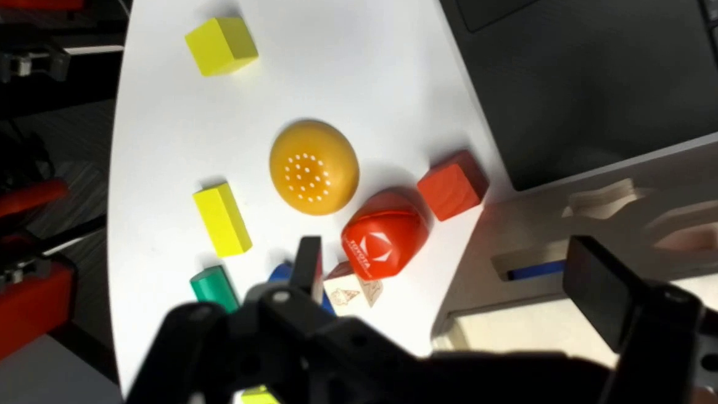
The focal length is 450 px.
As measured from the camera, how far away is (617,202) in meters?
0.207

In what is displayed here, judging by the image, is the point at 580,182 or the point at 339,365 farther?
the point at 580,182

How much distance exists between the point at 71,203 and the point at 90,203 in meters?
0.094

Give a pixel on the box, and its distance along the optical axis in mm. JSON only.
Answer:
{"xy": [527, 224], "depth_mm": 224}

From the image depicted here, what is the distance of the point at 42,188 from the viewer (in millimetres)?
477

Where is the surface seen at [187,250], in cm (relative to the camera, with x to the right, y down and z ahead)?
(-15.5, 4.4, 40.8)

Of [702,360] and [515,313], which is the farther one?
[515,313]

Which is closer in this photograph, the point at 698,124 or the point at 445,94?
the point at 698,124

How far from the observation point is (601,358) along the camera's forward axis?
156 millimetres

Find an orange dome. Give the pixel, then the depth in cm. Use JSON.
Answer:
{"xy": [314, 168], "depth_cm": 30.2}

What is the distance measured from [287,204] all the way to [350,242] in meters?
0.086

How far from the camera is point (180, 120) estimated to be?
0.358 meters

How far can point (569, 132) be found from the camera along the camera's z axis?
0.240 m

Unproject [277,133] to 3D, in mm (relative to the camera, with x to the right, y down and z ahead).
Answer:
(-59, -49, 326)

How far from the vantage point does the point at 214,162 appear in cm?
35.9

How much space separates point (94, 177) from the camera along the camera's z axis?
4.869 ft

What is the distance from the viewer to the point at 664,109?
0.219 m

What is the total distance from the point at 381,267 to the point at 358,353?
0.190 metres

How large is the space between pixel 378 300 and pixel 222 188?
149 mm

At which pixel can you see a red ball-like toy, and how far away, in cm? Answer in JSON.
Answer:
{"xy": [385, 237], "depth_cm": 26.9}
